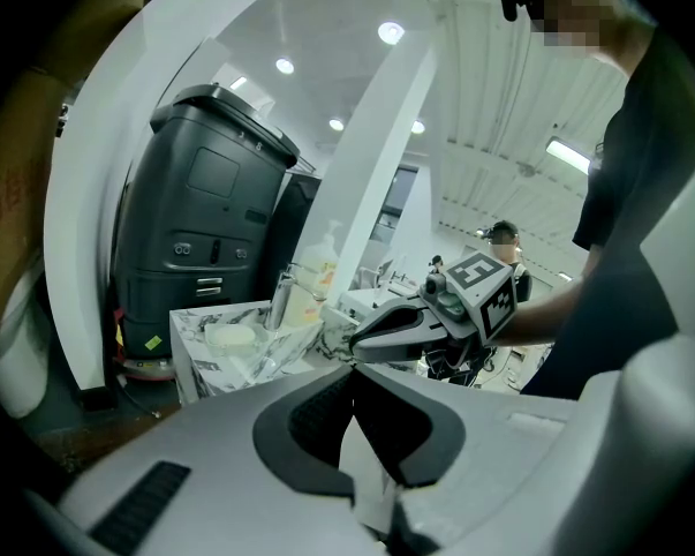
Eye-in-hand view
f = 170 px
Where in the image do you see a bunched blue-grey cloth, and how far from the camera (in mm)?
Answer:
not in this picture
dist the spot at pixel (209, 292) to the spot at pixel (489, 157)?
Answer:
3079 millimetres
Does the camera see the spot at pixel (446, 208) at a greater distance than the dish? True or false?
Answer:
true
